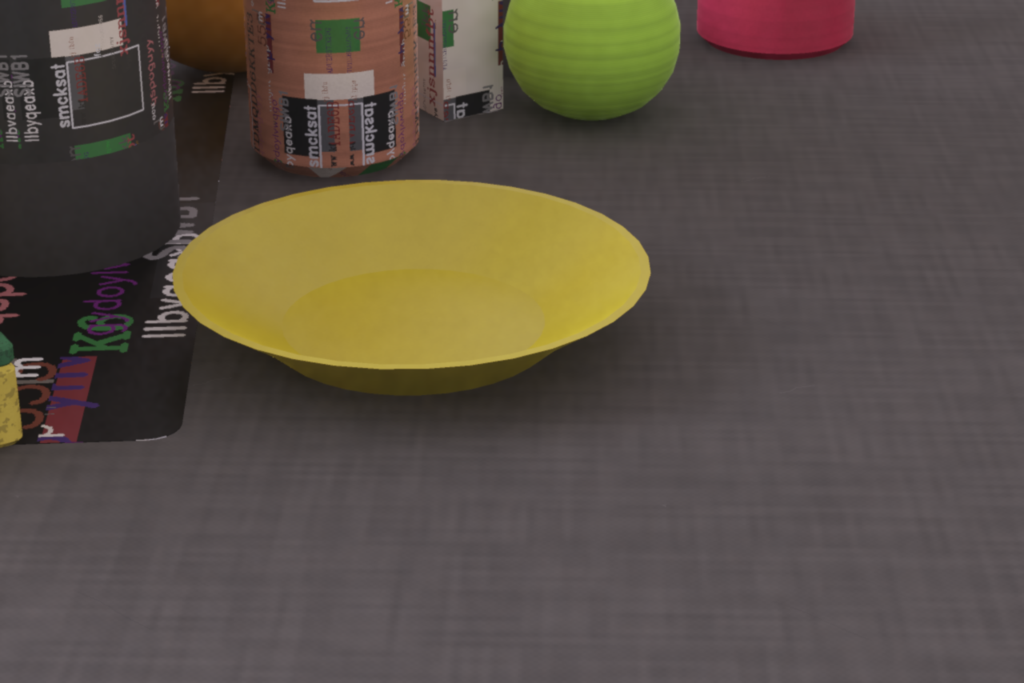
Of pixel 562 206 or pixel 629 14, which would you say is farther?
pixel 629 14

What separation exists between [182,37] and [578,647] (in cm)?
44.0

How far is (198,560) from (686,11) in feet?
1.689

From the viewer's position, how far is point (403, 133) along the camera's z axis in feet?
2.647

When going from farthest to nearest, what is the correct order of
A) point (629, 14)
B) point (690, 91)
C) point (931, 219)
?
point (690, 91)
point (629, 14)
point (931, 219)

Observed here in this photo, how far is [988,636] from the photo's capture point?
1.716ft

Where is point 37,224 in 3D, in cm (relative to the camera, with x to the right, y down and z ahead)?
(-15.6, -3.9, 71.2)

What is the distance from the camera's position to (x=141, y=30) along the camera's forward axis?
27.90 inches

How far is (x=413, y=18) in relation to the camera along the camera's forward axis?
79.8 centimetres

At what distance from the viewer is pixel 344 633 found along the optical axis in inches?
20.65

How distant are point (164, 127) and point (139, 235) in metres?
0.038

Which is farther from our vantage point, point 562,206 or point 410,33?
point 410,33

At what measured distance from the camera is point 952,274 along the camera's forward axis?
0.722m

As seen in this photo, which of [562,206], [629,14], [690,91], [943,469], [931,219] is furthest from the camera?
[690,91]

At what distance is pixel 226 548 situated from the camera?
561 millimetres

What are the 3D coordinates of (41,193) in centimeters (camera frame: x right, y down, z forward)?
(-15.4, -4.8, 70.8)

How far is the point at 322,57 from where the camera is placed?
2.554 ft

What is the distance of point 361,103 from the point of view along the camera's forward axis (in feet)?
2.587

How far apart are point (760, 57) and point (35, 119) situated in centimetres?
35.5

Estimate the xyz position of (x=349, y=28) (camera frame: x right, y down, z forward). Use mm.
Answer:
(-58, -112, 775)

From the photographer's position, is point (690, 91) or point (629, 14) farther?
point (690, 91)

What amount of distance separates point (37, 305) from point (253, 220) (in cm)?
7.5

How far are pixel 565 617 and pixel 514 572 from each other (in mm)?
24
